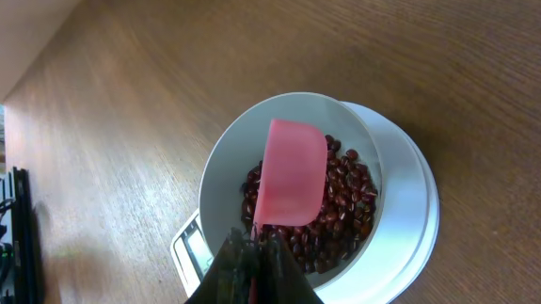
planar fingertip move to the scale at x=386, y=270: 7.3 centimetres right, 7.5 centimetres down
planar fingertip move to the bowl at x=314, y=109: 3.5 centimetres right, 0.3 centimetres up
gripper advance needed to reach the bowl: 11.7 centimetres
